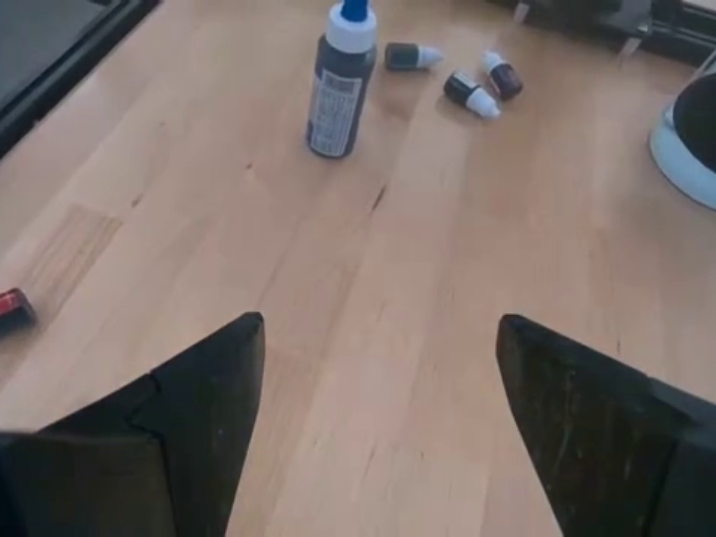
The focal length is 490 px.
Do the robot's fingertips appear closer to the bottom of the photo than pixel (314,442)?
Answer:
no
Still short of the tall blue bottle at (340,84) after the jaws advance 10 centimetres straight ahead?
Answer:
yes
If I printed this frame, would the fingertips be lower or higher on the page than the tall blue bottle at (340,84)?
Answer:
lower
